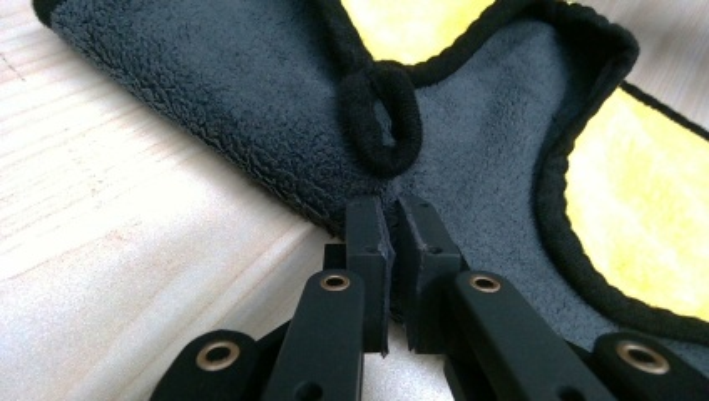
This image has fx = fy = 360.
farther from camera (pixel [505, 301] vs pixel [74, 350]) - Pixel [74, 350].
pixel [415, 291] ↔ the cloth located at [253, 109] distance - 65 mm.
camera depth of the cloth located at [253, 109] - 101 mm.
pixel [400, 223] distance from pixel [296, 151] - 34 mm.
